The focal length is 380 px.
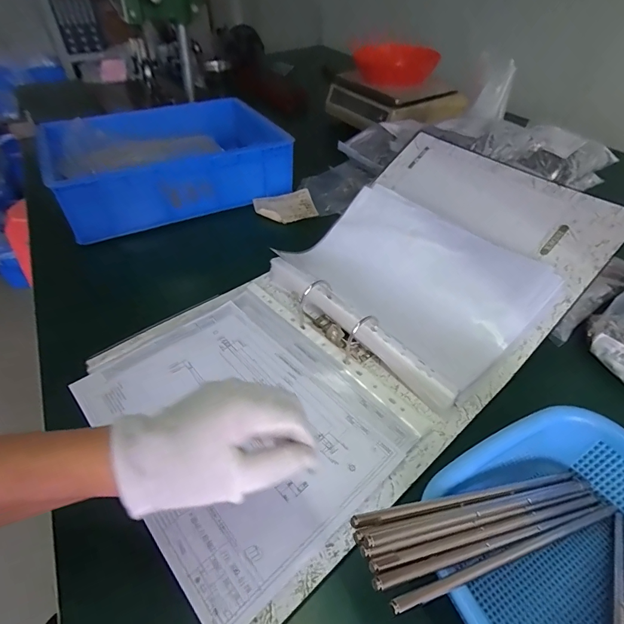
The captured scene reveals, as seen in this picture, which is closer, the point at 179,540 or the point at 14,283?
the point at 179,540

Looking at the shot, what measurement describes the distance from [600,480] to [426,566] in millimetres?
212

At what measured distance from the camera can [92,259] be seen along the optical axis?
589mm

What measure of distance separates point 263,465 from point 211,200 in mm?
549

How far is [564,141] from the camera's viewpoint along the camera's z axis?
0.671 m

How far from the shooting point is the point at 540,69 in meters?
1.498

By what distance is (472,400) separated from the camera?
419 mm

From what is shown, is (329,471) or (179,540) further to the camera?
(329,471)

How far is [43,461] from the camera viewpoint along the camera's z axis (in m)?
0.223

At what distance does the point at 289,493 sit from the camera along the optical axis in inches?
13.30

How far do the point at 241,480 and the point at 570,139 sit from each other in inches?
31.11

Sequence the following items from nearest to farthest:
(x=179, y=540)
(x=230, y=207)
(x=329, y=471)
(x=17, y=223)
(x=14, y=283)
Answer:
(x=179, y=540)
(x=329, y=471)
(x=230, y=207)
(x=17, y=223)
(x=14, y=283)

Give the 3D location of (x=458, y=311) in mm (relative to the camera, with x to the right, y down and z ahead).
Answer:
(184, 0, 478)

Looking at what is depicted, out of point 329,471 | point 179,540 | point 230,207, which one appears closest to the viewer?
point 179,540

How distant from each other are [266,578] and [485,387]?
0.295 meters

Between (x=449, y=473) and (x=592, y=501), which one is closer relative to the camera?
(x=449, y=473)

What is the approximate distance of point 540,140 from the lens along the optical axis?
24.96 inches

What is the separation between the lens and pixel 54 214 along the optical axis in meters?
0.544

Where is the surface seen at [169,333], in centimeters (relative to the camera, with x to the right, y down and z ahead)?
(-17.4, 2.7, 46.6)

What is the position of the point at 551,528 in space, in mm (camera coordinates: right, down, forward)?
(186, 168, 296)

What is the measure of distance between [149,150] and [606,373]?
805mm

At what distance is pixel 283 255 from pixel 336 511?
336 mm

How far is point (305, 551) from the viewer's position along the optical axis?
0.306 metres
